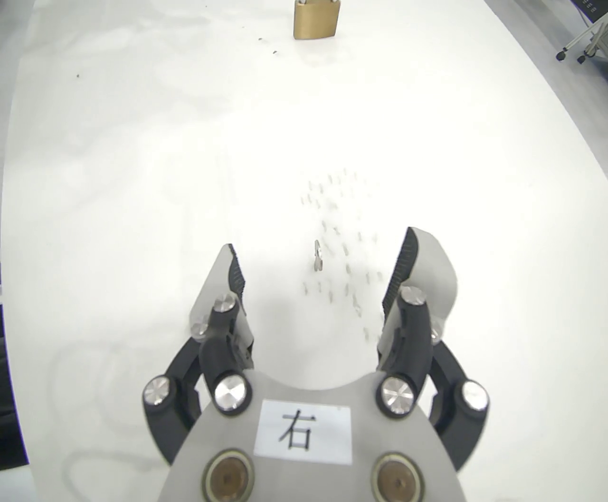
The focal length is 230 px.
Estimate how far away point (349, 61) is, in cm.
22.3
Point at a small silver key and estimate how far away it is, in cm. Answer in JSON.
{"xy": [318, 256], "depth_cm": 16.6}
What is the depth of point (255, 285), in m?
0.158
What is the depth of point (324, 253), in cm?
16.8
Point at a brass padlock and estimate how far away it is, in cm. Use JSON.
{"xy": [316, 21], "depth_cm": 21.1}
